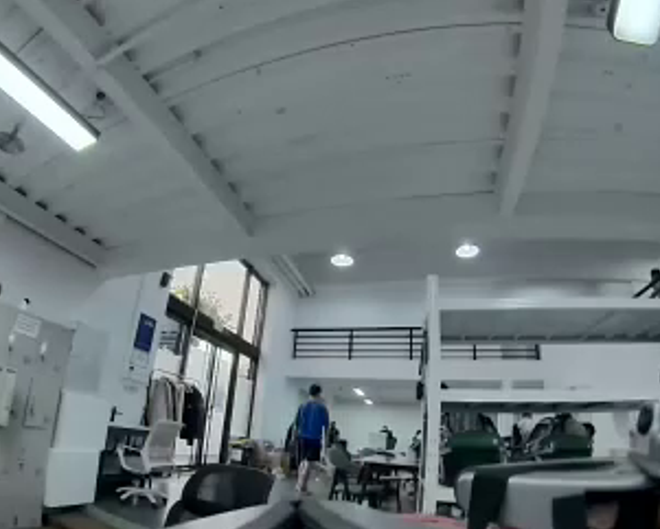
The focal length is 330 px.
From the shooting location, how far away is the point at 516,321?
1.703 meters

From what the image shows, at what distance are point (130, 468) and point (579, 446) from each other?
11.943 ft

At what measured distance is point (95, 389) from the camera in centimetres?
270.8

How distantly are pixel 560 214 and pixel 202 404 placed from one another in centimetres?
481.1

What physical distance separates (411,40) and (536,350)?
771.5 cm

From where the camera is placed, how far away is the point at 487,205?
2.416 m

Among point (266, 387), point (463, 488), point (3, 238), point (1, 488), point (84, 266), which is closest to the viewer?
point (463, 488)

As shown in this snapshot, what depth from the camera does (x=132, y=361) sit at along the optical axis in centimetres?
356.7

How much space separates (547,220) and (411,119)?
48.08 inches

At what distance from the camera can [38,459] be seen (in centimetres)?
179.9

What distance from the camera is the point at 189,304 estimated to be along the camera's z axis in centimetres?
524.5

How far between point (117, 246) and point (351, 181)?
8.768 ft

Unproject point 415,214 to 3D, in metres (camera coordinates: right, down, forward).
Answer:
(0.641, -0.387, 2.534)

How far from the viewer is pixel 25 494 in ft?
5.156

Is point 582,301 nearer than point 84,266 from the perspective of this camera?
Yes

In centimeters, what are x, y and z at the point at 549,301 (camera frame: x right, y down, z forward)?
(106.5, 13.9, 148.7)

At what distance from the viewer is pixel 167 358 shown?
4663 millimetres

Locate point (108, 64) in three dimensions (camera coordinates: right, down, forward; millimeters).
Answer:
(-1071, -1082, 1413)

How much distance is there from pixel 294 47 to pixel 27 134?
200.8 centimetres

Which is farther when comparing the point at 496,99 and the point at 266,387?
the point at 266,387

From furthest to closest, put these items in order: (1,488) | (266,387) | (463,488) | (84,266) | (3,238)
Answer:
(266,387) → (84,266) → (3,238) → (1,488) → (463,488)

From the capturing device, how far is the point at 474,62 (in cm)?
159.9

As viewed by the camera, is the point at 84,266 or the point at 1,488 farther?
the point at 84,266
